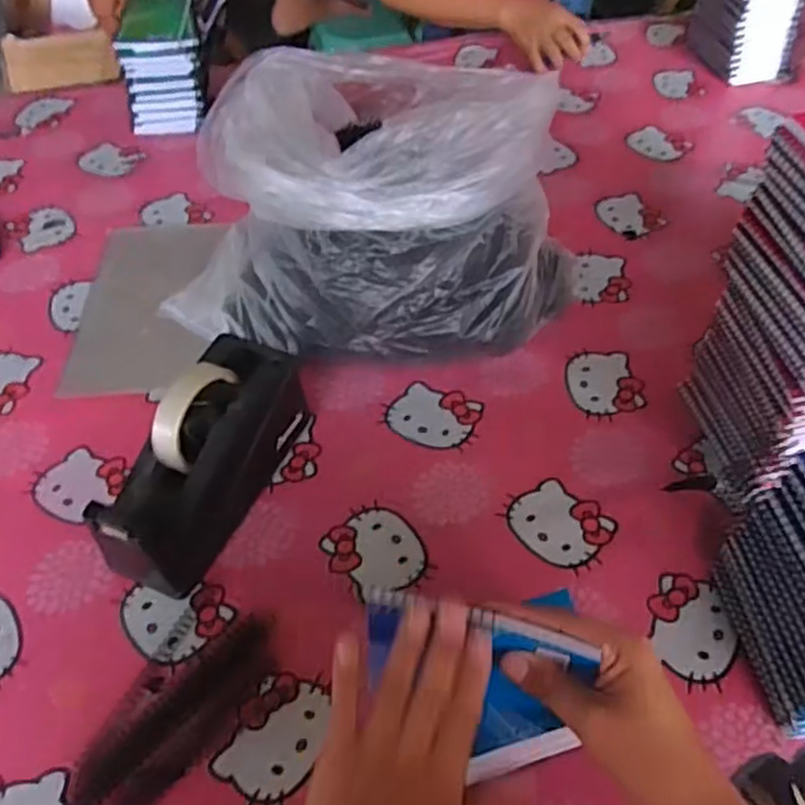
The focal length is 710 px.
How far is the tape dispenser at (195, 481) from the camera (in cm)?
58.2
